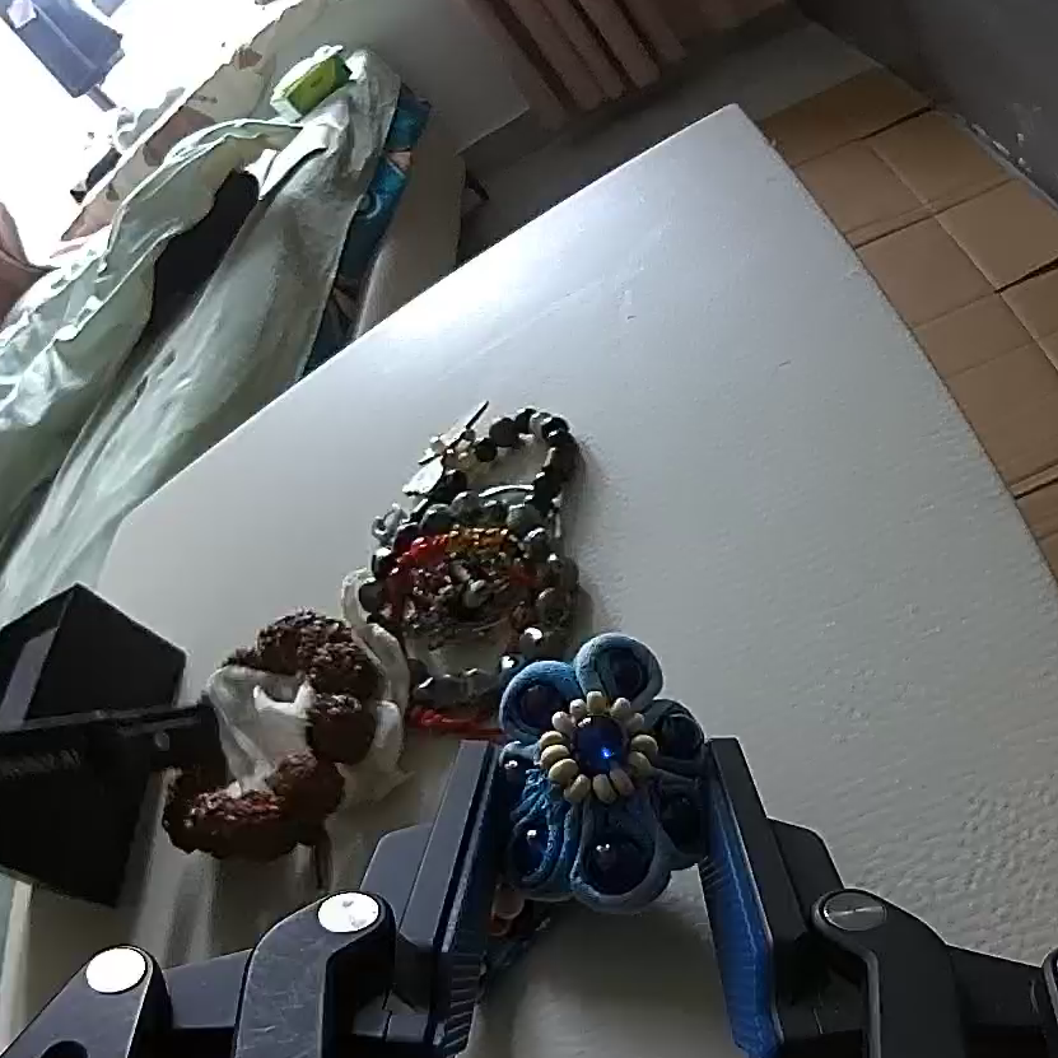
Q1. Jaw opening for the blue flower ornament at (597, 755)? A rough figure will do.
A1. Approximately 1 in.

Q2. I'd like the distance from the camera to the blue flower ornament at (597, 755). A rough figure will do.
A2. Maybe 4 in.

